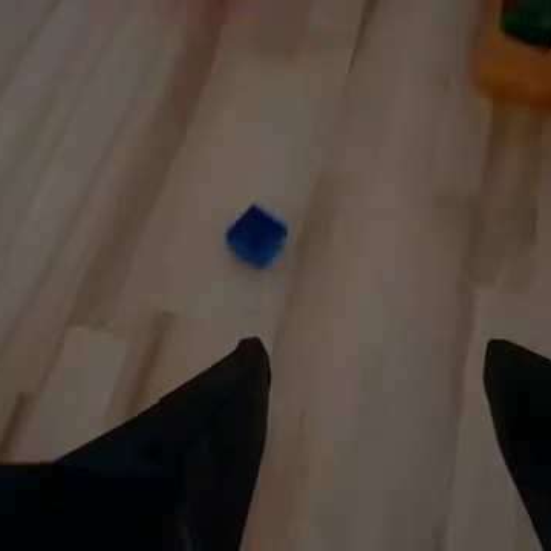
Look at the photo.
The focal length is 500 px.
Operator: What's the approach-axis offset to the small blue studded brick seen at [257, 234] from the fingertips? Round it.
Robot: About 24 cm, forward only.
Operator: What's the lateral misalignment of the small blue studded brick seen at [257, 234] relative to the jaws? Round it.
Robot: About 7 cm to the left, I think.
